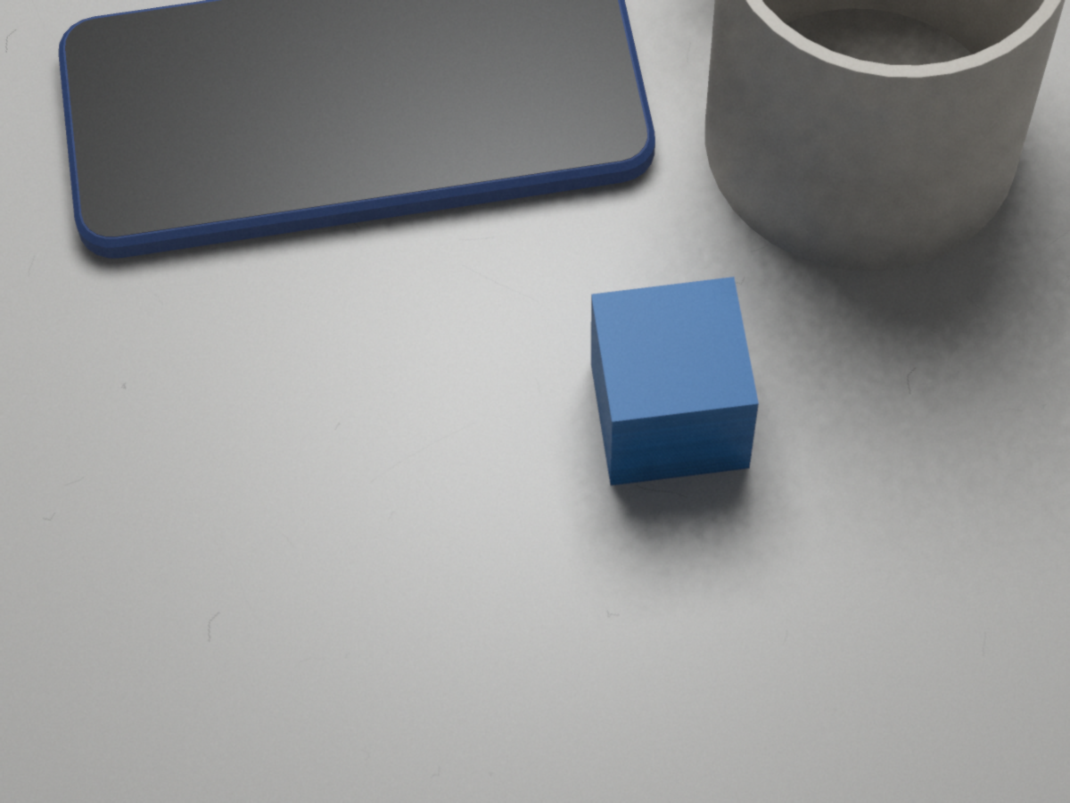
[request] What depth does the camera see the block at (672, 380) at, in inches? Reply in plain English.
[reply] I'd estimate 21.7 inches.
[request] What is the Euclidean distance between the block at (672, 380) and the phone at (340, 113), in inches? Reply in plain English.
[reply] About 4.7 inches.
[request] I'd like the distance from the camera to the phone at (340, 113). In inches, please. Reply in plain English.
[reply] Estimated at 24.1 inches.
